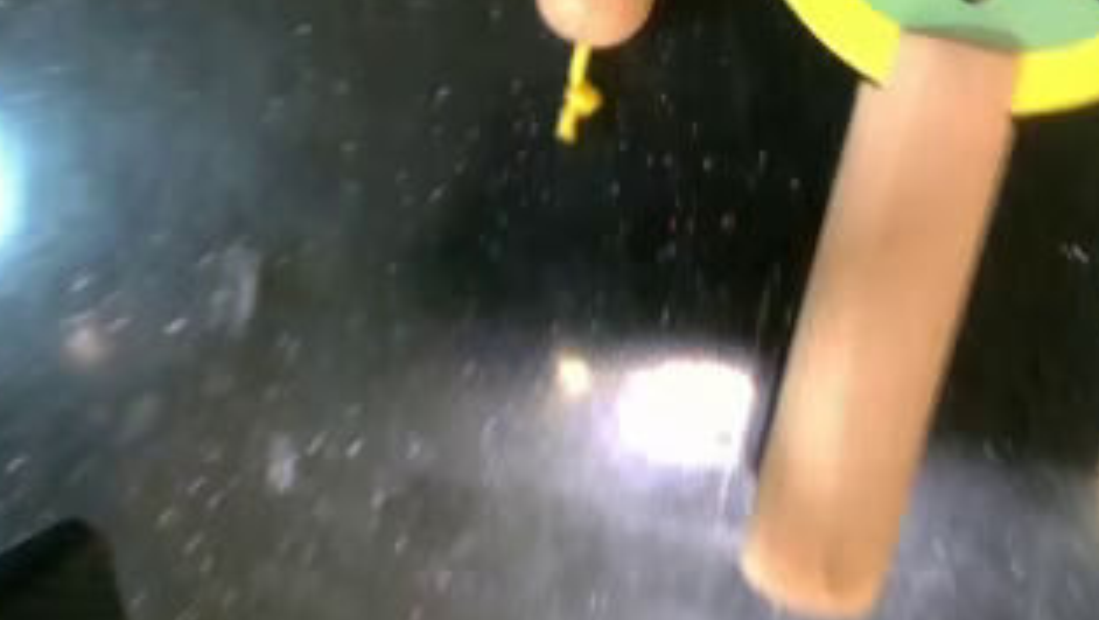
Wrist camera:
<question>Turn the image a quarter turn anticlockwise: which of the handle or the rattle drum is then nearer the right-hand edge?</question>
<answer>the handle</answer>
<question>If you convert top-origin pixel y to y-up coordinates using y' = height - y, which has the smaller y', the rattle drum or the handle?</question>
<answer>the handle</answer>
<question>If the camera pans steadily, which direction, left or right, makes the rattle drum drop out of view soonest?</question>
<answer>left</answer>
